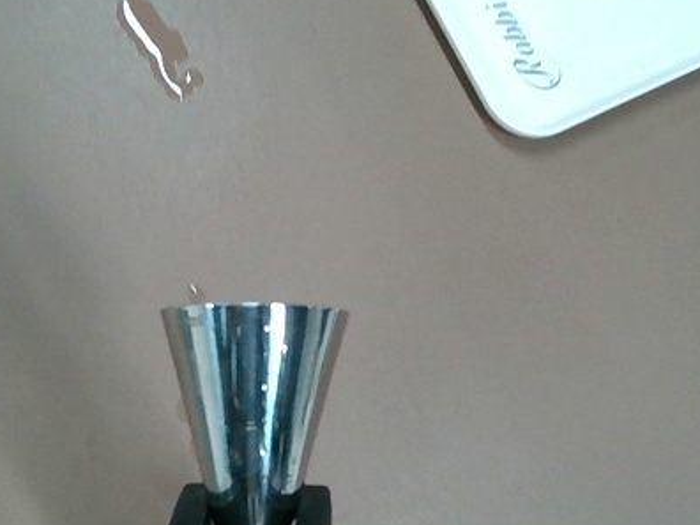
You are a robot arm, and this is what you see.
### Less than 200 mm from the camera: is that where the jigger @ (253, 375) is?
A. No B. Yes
B

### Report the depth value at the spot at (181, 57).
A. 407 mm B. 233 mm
A

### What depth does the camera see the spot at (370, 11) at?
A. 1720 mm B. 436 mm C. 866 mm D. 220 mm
B

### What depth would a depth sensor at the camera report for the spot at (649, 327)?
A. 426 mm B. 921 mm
A

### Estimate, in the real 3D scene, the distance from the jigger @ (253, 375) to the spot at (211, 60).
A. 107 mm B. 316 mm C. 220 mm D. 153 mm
B

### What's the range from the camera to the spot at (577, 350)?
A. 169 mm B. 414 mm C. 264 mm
B

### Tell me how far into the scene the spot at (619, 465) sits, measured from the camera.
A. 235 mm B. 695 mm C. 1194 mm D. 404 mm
D

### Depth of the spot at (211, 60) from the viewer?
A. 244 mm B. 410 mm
B

